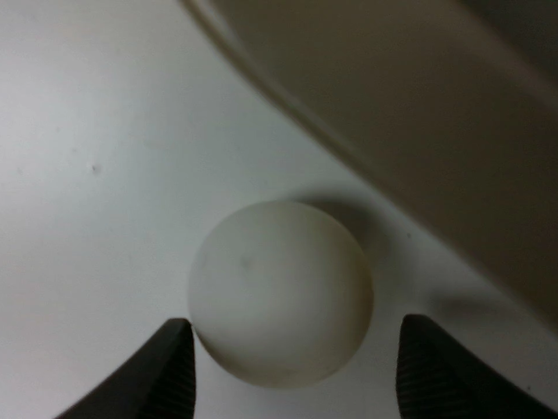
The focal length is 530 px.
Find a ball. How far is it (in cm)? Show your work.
Location: (281, 287)
Edge pixels: (280, 202), (280, 387)
Size in pixels = 387 - 202 = 185 px
Actual size ≈ 3.8 cm
Depth = focal length · actual size / size in pixels = 530 · 3.8 / 185 = 10.9 cm
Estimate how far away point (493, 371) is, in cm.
8.9
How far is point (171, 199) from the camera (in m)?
0.13
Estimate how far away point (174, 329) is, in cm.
10.7
